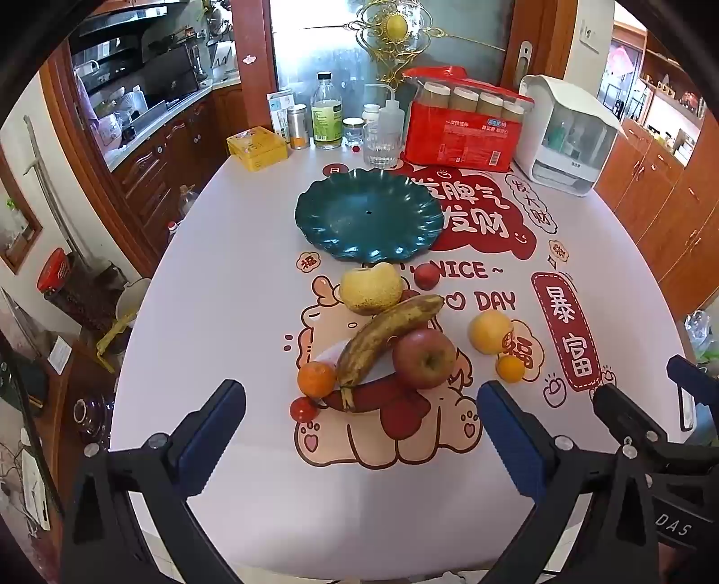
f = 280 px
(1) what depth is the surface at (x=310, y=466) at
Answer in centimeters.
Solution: 25.0
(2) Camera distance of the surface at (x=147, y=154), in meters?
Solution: 0.952
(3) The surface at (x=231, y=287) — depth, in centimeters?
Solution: 37.2
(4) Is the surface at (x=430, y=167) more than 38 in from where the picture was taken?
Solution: no
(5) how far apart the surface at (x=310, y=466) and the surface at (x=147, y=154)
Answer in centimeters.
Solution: 156.7
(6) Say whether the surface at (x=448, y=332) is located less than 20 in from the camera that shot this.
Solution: yes
